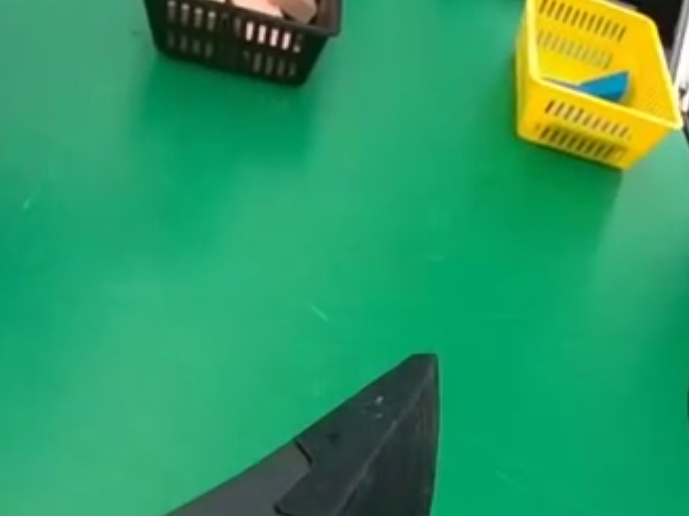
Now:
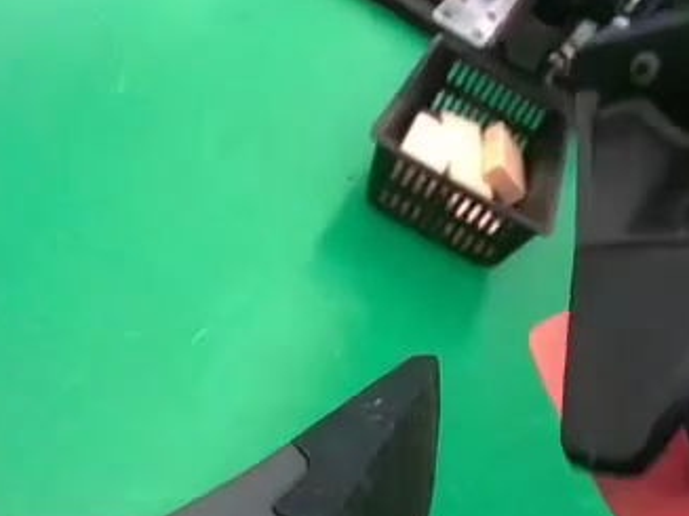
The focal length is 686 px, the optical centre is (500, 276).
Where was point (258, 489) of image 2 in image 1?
on the gripper
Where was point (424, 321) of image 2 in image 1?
[246, 147]
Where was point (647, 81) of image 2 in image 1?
out of view
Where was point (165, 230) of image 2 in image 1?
out of view
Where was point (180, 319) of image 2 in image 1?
[0, 198]
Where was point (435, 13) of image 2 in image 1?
out of view
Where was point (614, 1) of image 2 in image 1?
out of view
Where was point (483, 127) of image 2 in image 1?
out of view
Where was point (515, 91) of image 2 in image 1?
out of view
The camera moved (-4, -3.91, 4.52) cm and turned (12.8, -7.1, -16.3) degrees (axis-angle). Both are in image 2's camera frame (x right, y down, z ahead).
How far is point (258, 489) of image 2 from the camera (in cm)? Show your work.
In image 1: it moves with the camera, so can't triangulate
Estimated depth ~ 6.3 cm
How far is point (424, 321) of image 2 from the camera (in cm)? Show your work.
In image 1: (246, 147)
Lens distortion: small
Without the rotation = (246, 147) rotated by (-12.8, 7.1, 16.3) degrees = (365, 251)
Parallax in y = 251 - 321 = -70 px
Pixels from centre = 251 - 276 = -25 px
Depth = (focal length * move down - pixels from centre * move ahead) / parallax = (686 * (-3.91) - (-25) * 4.52) / (-70) = (-2682.26 - (-113)) / (-70) = -2569.26 / (-70) = 36.7 cm
